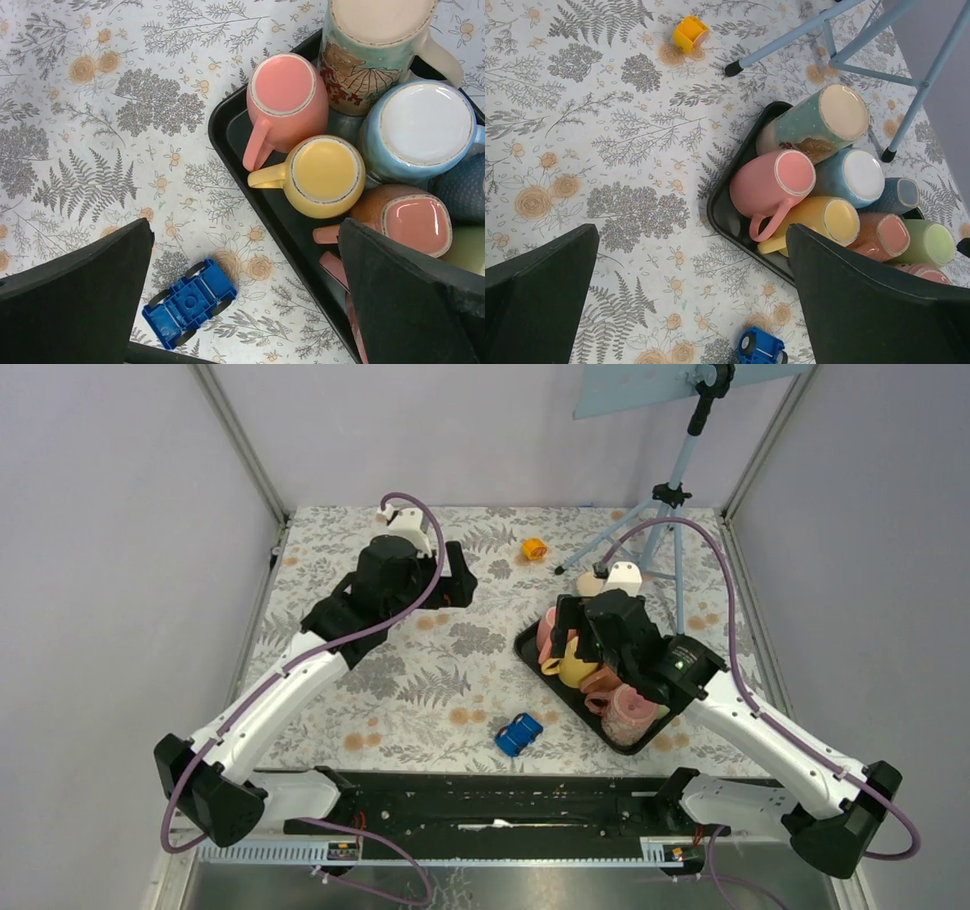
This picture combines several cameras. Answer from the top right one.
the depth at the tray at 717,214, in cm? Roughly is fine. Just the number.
45
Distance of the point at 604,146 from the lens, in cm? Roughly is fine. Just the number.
41
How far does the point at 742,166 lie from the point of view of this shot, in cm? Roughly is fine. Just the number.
49
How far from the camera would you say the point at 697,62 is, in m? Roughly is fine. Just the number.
0.50
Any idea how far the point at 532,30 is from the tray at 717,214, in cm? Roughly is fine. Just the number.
35
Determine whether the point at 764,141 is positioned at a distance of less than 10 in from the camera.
no
